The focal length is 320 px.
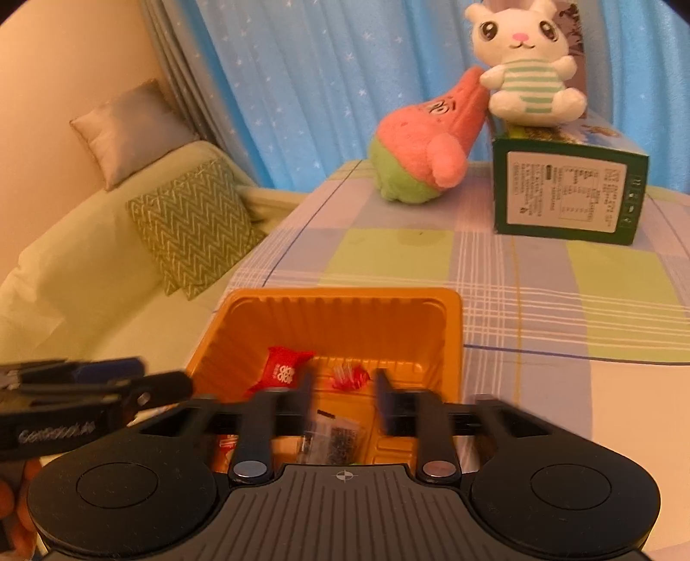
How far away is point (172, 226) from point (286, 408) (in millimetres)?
1043

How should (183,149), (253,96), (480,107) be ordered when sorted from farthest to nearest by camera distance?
(183,149) > (253,96) > (480,107)

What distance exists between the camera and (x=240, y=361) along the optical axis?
11.38 inches

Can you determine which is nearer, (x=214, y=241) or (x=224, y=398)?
(x=224, y=398)

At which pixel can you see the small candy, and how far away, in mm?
(349, 375), 282 mm

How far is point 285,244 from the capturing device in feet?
1.52

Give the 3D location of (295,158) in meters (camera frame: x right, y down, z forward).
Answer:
(-0.179, -0.519, 1.106)

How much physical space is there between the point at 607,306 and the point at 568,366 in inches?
3.72

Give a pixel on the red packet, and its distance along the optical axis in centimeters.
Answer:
(283, 370), 27.1 centimeters

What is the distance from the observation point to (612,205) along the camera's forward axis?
27.1 centimetres

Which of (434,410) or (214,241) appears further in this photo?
(214,241)

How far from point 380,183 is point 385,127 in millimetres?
95

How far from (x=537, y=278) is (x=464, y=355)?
5.04 inches

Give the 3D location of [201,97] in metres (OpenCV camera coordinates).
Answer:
(-0.580, -0.820, 1.039)

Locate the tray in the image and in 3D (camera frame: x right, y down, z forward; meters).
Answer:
(345, 296), at (0.001, -0.002, 0.262)

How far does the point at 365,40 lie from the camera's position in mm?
579

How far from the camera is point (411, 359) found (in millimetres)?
273

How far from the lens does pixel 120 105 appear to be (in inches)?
35.31

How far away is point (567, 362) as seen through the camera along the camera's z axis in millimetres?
229

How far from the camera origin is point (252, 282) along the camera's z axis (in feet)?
1.36
